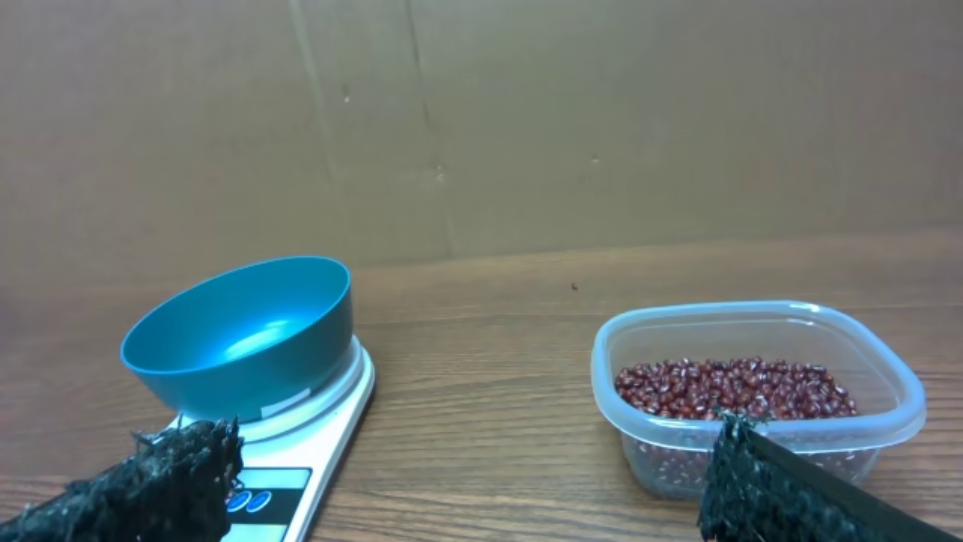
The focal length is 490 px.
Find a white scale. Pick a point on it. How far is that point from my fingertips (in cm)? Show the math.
Where the fingertips would meet: at (476, 448), depth ≈ 9.5 cm
White scale: at (295, 441), depth ≈ 34.2 cm
Ahead = object depth - fingertip depth = 34.2 - 9.5 = 24.7 cm
Right of the fingertips ≈ -12.8 cm
Down from the fingertips ≈ 8.7 cm
Total distance = sqrt(ahead^2 + right^2 + down^2) = sqrt(24.7^2 + (-12.8)^2 + 8.7^2) = 29.1 cm
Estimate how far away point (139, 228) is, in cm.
72.6
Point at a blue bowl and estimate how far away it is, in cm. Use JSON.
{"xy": [279, 306], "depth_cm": 45.0}
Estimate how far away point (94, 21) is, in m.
0.61
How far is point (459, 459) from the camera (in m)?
0.34
